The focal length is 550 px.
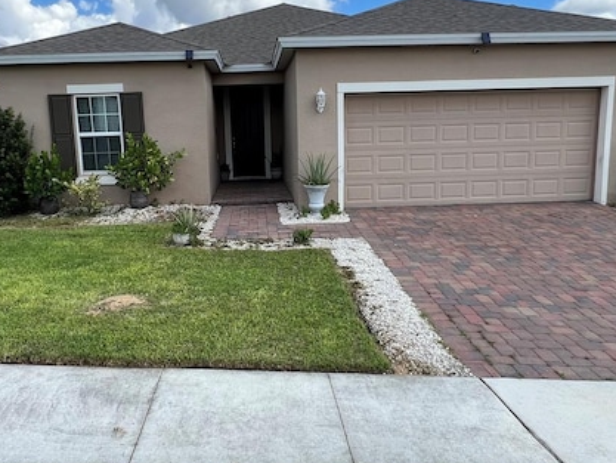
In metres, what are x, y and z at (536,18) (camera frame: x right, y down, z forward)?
(4.11, -3.83, 10.18)

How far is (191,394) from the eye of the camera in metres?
3.52

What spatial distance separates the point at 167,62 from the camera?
33.8ft

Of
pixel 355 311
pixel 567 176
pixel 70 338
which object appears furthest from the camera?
pixel 567 176

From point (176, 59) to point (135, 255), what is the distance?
4.71 m

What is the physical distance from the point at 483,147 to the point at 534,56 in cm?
176

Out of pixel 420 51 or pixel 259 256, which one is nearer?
pixel 259 256

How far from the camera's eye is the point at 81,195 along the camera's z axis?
9.97 metres

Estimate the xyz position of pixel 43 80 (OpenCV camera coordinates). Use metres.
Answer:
(-4.94, -2.82, 10.05)

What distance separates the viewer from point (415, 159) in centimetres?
1032

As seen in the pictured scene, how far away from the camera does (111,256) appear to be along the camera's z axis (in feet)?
22.4

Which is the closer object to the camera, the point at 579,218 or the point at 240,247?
the point at 240,247

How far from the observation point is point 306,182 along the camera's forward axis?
966cm

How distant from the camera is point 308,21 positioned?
16220 millimetres

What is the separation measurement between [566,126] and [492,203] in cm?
193

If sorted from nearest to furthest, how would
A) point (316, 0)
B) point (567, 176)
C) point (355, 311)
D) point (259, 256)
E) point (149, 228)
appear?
point (355, 311), point (259, 256), point (149, 228), point (567, 176), point (316, 0)

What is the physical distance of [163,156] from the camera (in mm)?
10379

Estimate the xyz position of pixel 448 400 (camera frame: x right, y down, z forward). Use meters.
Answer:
(0.90, 1.08, 3.62)

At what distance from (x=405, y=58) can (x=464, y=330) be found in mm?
6345

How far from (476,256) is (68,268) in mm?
5005

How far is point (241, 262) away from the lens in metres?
6.63

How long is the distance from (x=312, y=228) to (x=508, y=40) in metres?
4.72
